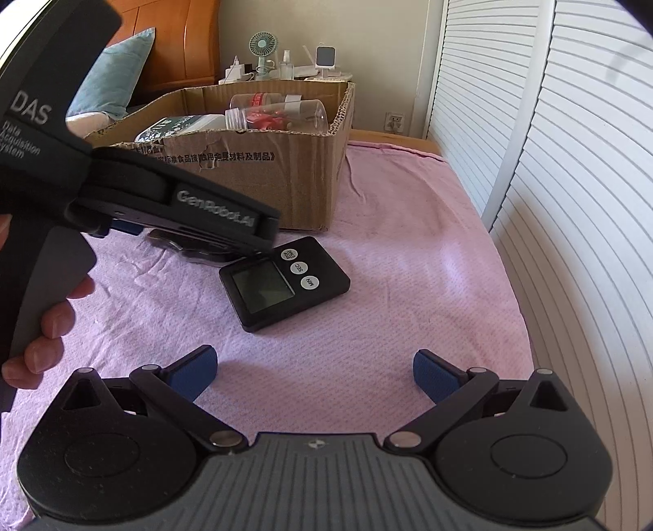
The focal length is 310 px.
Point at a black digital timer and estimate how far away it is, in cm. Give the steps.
Position in the image: (268, 288)
Opposite edges: (231, 302), (332, 259)
Size in pixels = √((332 - 231)² + (302 - 259)²) = 110 px
Real size ≈ 6.8 cm
Depth = focal length · real size / size in pixels = 310 · 6.8 / 110 = 19.2 cm
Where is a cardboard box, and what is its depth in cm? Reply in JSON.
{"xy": [289, 170], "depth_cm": 18.4}
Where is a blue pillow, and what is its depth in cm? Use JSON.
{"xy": [107, 87], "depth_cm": 70.2}
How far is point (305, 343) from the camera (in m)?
0.162
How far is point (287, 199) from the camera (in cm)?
20.0
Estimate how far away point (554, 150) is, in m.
0.317
